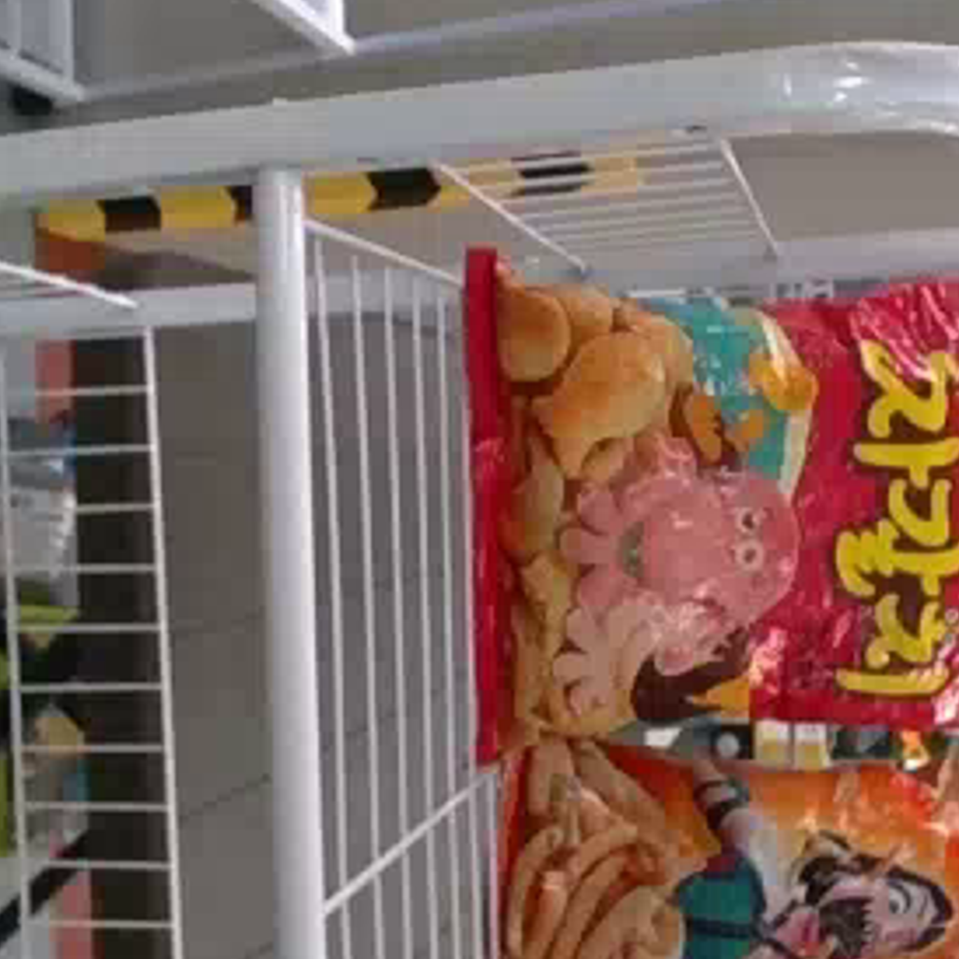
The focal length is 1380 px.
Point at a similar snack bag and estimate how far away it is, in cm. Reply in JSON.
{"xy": [757, 509], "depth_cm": 45.3}
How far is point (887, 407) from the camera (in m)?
0.464
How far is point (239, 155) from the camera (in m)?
0.315
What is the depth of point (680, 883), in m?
0.471
